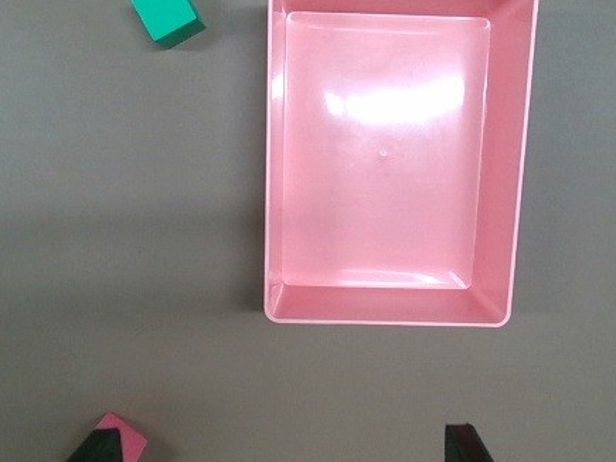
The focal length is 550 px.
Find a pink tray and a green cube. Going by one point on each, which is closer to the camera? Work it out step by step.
Pink tray: pixel (400, 77), depth ≈ 58.8 cm
Green cube: pixel (170, 19), depth ≈ 53.0 cm
Compare the depths: 53.0 < 58.8
Closer to the camera: green cube
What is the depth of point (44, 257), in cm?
62.2
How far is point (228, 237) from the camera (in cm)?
61.9
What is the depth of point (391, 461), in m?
0.674
